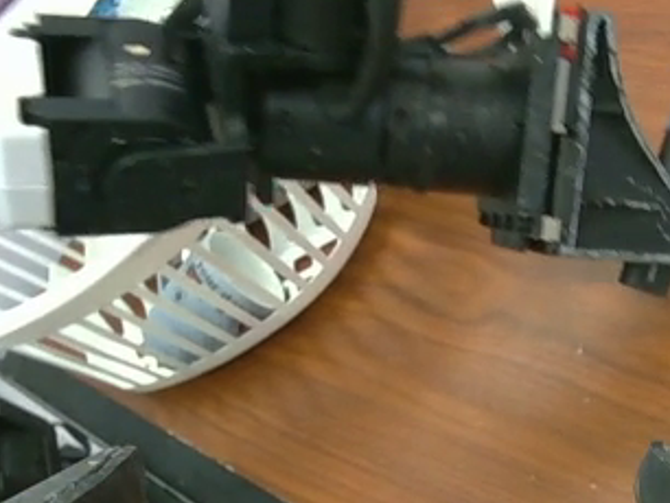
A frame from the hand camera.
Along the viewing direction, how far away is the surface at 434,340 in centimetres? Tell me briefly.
53.1 centimetres from the camera.

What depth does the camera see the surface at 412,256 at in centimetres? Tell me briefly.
Somewhere near 57.2 centimetres.

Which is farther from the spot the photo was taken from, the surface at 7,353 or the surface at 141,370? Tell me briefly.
The surface at 7,353 is further.

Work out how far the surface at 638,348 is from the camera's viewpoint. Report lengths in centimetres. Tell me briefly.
Looks like 45.3 centimetres.

